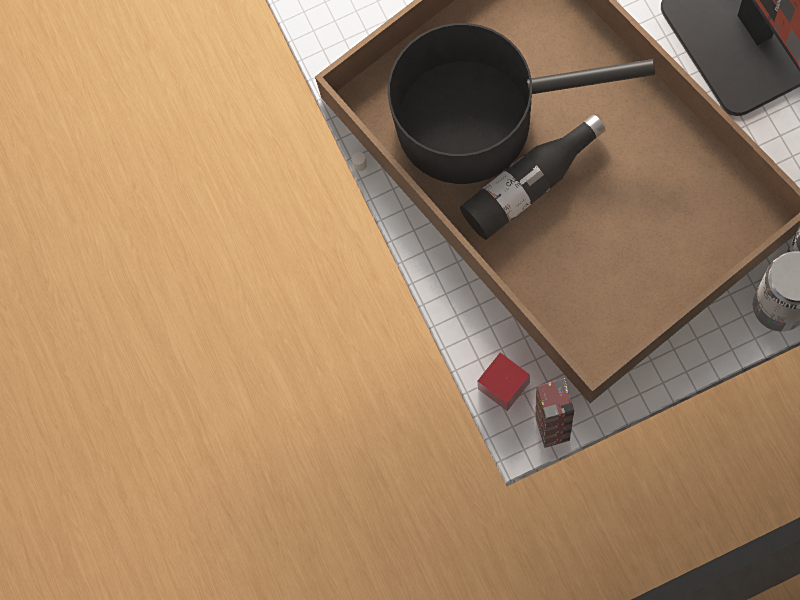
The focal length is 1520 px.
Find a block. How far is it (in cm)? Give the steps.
Location: (503, 381)
Opposite edges: (490, 398), (516, 364)
Span in pixels = sqrt((516 - 490)^2 + (398 - 364)^2) = 43 px
Real span: about 5.8 cm
Depth = focal length * real span / span in pixels = 1520 * 5.8 / 43 = 205.0 cm
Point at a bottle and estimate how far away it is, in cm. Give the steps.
Location: (527, 179)
Opposite edges: (470, 225), (600, 121)
Span in pixels = sqrt((600 - 470)^2 + (225 - 121)^2) = 166 px
Real span: about 23.8 cm
Depth = focal length * real span / span in pixels = 1520 * 23.8 / 166 = 217.9 cm
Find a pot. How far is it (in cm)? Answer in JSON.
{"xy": [474, 100], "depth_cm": 221.0}
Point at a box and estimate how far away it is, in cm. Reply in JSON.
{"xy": [554, 412], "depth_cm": 188.0}
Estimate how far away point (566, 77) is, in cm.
208.0
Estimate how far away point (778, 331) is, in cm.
208.5
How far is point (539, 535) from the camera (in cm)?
295.1
